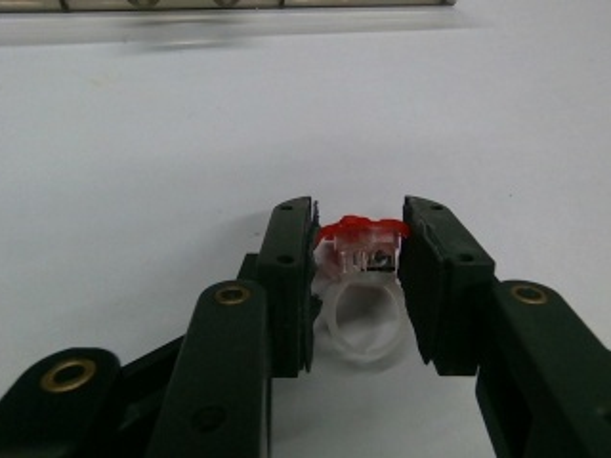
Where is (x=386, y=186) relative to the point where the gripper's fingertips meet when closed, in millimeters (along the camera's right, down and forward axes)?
(9, -16, 18)

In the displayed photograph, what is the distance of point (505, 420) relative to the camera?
0.065 meters

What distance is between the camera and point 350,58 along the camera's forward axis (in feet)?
0.495

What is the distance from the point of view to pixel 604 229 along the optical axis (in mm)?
138

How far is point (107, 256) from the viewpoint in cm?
10.5

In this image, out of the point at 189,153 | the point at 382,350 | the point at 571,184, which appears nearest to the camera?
the point at 382,350

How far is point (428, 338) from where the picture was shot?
0.268 feet

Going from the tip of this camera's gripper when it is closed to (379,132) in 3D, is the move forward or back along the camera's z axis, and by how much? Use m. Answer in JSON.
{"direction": "forward", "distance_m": 0.027}

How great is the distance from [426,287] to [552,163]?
101 millimetres

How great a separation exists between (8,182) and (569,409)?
0.128 metres

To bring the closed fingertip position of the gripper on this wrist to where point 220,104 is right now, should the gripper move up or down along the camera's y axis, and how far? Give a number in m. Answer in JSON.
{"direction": "up", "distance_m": 0.041}

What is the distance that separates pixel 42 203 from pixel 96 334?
0.038 m

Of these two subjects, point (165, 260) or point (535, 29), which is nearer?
point (165, 260)

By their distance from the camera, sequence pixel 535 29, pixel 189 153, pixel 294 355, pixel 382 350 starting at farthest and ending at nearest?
pixel 535 29
pixel 189 153
pixel 382 350
pixel 294 355

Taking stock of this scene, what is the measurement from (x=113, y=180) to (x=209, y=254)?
3.3 centimetres

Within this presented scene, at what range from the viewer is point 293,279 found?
0.242 ft

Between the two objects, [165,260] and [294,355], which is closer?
[294,355]

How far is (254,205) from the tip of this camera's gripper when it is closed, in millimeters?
33

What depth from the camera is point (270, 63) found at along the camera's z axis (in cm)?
14.2

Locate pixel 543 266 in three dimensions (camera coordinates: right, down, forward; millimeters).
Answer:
(76, 12, 127)

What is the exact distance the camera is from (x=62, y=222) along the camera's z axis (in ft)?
0.350

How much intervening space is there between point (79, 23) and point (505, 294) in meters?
0.145

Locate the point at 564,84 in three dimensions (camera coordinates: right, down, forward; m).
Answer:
(0.110, -0.061, 0.168)

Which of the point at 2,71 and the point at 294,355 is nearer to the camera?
the point at 294,355

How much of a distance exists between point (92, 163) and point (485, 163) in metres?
0.123

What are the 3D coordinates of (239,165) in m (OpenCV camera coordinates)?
(-0.019, -0.019, 0.123)

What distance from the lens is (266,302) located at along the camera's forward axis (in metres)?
0.069
